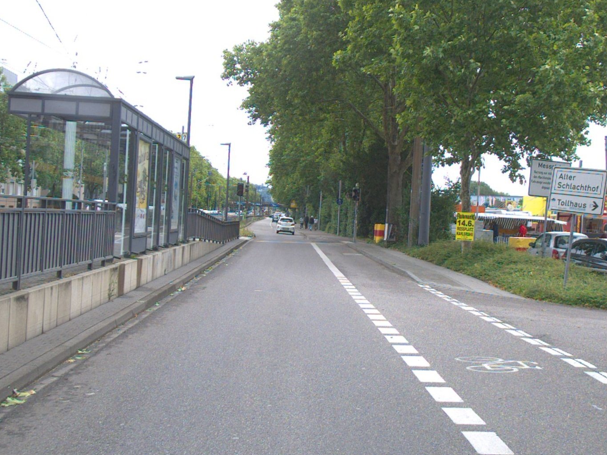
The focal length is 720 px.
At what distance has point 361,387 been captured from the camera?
6.53m

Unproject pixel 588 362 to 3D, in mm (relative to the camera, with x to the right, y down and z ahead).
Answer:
(3136, 1416, 7863)

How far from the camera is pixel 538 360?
7.96 metres

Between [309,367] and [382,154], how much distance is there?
40.1 meters

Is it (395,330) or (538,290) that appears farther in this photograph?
(538,290)

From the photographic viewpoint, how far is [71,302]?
8952mm

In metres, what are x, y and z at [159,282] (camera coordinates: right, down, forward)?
(-2.91, 1.06, 14.54)

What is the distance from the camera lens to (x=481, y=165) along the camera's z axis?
2769cm

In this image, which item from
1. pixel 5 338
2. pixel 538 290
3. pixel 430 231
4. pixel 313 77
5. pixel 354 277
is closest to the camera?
pixel 5 338

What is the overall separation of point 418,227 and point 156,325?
82.1 feet

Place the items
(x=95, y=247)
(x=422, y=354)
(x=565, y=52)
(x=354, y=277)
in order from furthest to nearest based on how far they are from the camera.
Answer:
1. (x=565, y=52)
2. (x=354, y=277)
3. (x=95, y=247)
4. (x=422, y=354)

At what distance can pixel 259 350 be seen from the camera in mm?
8154

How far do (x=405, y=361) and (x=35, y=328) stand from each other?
13.0 ft

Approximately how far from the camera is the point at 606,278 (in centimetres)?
1752

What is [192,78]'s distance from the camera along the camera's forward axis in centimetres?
2083

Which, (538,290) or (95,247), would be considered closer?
(95,247)

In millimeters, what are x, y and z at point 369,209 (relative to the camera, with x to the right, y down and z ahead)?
(4528, -1179, 49403)

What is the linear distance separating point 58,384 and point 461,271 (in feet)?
55.9

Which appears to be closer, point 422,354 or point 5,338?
point 5,338

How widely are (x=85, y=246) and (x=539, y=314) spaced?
7704mm

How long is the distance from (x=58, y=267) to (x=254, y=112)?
105ft

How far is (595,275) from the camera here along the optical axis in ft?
58.5

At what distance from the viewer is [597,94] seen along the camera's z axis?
2212 centimetres
